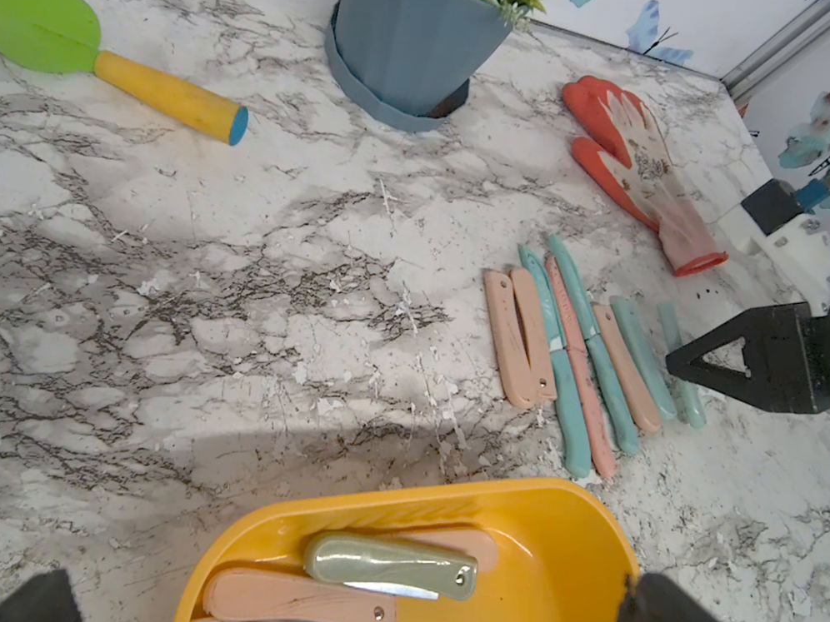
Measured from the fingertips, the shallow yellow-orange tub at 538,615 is 30.2 cm away.
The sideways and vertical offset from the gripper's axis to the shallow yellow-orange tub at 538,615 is 12.0 cm right and 23.2 cm down.
